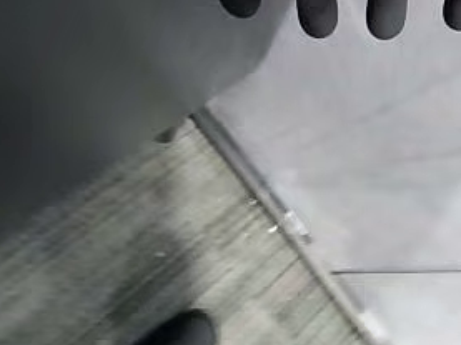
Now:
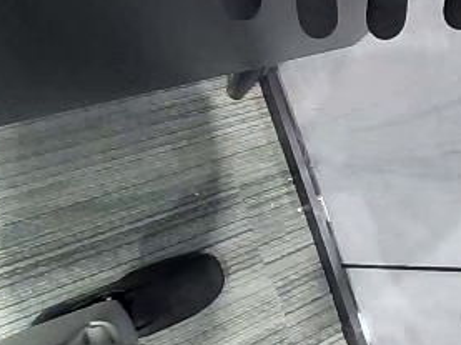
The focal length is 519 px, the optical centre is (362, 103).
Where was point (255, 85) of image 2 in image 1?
[184, 122]
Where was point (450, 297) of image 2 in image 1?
[440, 292]
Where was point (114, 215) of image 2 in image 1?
[81, 309]
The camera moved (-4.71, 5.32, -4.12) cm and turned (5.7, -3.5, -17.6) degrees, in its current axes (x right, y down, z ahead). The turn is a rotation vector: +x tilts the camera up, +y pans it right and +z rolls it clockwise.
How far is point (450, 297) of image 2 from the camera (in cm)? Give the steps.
In image 1: (440, 292)
Lens distortion: small
With the camera's turn undone = (440, 292) rotated by (-5.7, 3.5, 17.6) degrees = (404, 375)
Shift in y = 375 − 297 = 78 px
Pixels from centre = 375 − 103 = 272 px
Depth = (focal length × move down − pixels from centre × move ahead) / shift = (519 × 5.32 − 272 × (-4.12)) / 78 = (2761.08 − (-1120.64)) / 78 = 3881.72 / 78 = 49.8 cm
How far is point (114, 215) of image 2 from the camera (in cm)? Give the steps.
In image 1: (81, 309)
Lens distortion: small
With the camera's turn undone = (81, 309) rotated by (-5.7, 3.5, 17.6) degrees = (55, 270)
Shift in x = 55 − 114 = -59 px
Pixels from centre = 55 − 362 = -307 px
Depth = (focal length × move right − pixels from centre × move ahead) / shift = (519 × (-4.71) − (-307) × (-4.12)) / (-59) = (-2444.49 − 1264.84) / (-59) = -3709.33 / (-59) = 62.9 cm
